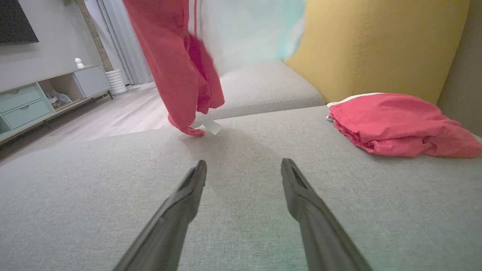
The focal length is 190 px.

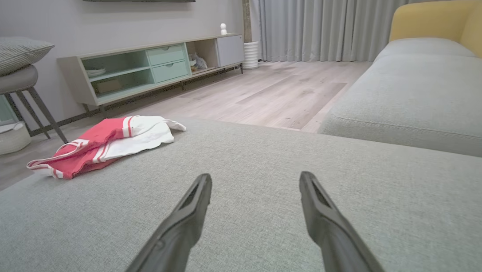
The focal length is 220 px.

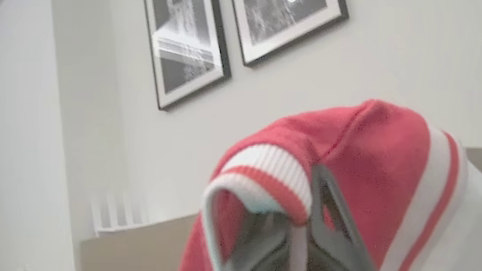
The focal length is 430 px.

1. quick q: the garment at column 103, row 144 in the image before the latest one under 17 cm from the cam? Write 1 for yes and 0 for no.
0
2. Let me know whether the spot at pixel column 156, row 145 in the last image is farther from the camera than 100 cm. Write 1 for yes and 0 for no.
1
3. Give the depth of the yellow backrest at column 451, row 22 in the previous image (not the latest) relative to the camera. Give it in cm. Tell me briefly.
Looks like 192.5 cm.
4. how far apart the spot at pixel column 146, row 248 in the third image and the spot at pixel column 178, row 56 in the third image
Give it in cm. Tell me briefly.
Around 74.4 cm, point to point.
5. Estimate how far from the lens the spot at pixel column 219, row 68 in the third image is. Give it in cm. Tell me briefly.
Maybe 154.0 cm.
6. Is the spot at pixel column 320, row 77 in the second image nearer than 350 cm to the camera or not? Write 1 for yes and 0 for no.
1
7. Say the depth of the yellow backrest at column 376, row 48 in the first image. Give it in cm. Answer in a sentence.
I'd say 48.1 cm.
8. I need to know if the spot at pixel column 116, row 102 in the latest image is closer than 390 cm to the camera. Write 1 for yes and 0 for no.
1
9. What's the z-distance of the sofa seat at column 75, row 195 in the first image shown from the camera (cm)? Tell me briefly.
26.2 cm or so.
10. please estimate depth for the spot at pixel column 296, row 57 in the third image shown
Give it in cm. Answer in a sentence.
The spot at pixel column 296, row 57 in the third image shown sits about 134.3 cm away.
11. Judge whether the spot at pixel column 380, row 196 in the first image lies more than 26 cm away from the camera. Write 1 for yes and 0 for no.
0
